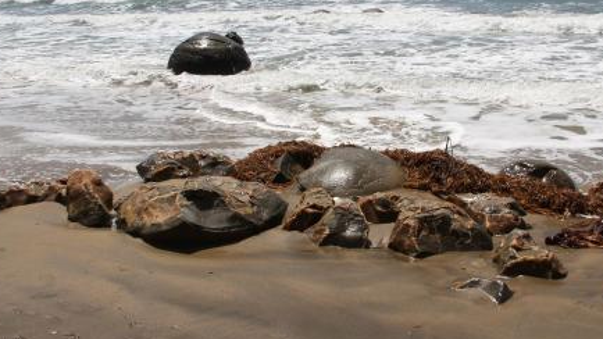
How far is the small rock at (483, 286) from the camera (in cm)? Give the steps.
Opposite edges: (459, 282), (509, 299)
Real size: about 27.2 cm
Size in the image = sqrt((509 - 459)^2 + (299 - 282)^2) = 53 px
Focal length: about 630 px
Distance from the camera = focal length * real size / size in the image = 630 * 27.2 / 53 = 323.3 cm
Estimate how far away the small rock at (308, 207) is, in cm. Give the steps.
Opposite edges: (325, 190), (287, 230)
Real size: about 36.8 cm
Size in the image = sqrt((325 - 287)^2 + (230 - 190)^2) = 55 px
Distance from the camera = focal length * real size / size in the image = 630 * 36.8 / 55 = 421.5 cm
